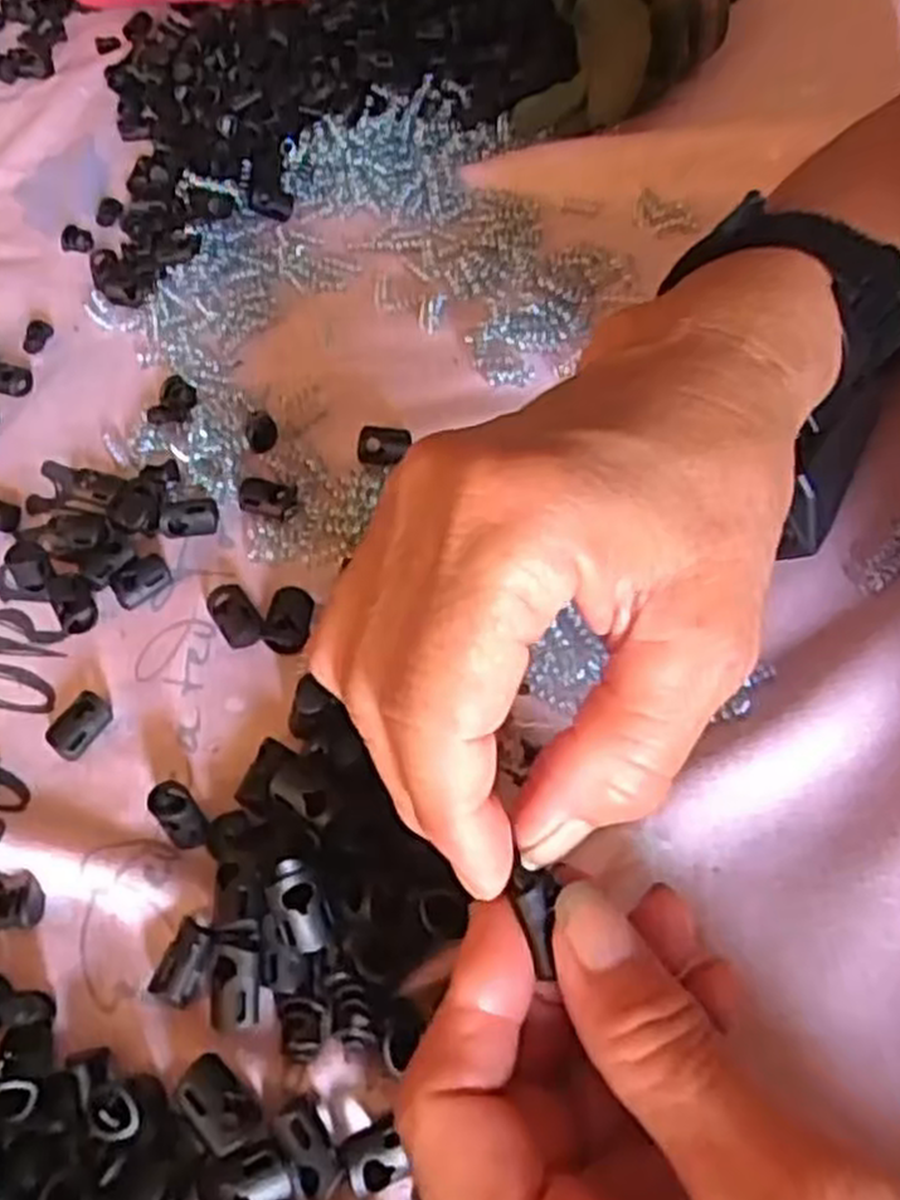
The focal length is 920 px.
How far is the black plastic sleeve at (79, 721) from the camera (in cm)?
28.5
